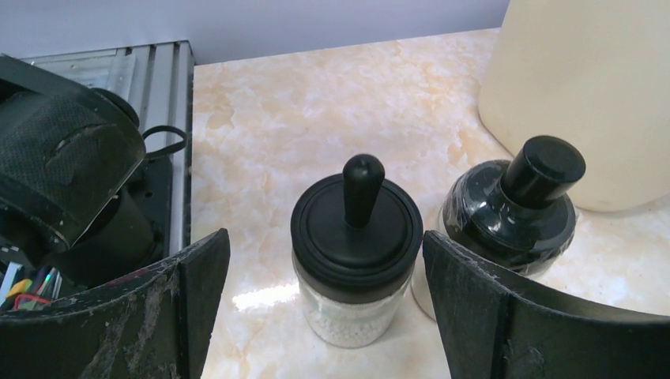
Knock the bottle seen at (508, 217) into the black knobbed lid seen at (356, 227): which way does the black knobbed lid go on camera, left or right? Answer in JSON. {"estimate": "left"}
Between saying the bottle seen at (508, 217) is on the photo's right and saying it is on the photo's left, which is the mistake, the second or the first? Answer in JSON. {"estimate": "the second"}
